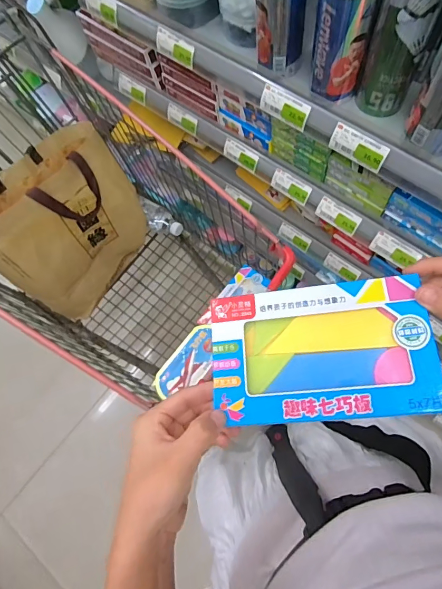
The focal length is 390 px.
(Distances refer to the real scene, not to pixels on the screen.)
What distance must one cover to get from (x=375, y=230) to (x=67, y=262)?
0.62 meters

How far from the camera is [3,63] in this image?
746 mm

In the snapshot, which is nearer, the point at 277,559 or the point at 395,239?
the point at 277,559

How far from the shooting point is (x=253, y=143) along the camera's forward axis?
0.70 meters

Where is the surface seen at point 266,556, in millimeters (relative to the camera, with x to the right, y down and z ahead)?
(44, 241, 383)

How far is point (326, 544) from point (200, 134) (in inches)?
28.15

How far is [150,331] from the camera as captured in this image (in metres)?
0.95

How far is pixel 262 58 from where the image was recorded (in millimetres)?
518

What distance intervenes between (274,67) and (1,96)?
578mm

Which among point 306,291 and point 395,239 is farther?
point 395,239

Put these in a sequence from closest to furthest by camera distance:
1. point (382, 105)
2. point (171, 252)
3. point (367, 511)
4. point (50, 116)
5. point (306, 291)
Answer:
point (306, 291), point (367, 511), point (382, 105), point (50, 116), point (171, 252)

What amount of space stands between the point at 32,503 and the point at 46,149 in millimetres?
1104

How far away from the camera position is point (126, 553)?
285 mm

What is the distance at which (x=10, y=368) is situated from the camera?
1431 millimetres

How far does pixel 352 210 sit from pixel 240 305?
430 millimetres

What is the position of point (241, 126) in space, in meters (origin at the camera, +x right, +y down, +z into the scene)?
(0.040, -0.315, 0.694)

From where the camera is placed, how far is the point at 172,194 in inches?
48.55

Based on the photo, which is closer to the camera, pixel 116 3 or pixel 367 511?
pixel 367 511

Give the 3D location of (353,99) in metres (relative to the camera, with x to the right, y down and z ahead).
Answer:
(0.184, -0.269, 0.501)

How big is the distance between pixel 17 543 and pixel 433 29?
1607 millimetres

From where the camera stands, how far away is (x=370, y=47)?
16.89 inches

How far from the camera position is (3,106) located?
0.78 metres

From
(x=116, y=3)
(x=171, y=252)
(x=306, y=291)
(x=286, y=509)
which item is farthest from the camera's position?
(x=171, y=252)
